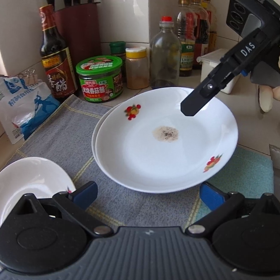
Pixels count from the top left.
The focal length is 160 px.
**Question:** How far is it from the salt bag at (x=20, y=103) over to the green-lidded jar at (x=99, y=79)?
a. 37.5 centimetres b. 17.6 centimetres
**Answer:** b.

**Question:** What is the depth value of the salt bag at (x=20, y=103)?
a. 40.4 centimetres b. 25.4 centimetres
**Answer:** b.

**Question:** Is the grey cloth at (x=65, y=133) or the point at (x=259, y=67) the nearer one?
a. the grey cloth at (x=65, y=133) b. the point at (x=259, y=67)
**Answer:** b.

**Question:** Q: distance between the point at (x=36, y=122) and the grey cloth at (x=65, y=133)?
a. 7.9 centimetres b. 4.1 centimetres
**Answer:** a.

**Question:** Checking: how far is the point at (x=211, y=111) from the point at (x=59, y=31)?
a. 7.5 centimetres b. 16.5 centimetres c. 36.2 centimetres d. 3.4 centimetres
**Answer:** c.

